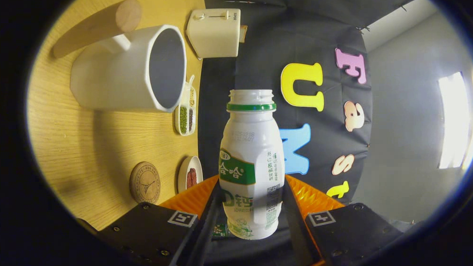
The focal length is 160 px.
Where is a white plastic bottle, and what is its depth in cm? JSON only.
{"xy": [251, 154], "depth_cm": 10.1}
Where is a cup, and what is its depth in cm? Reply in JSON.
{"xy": [144, 83], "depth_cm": 7.8}
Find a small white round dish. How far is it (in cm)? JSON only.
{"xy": [190, 163], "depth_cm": 41.0}
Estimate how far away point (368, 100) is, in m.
1.120
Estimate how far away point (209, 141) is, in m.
0.804
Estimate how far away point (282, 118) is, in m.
0.910
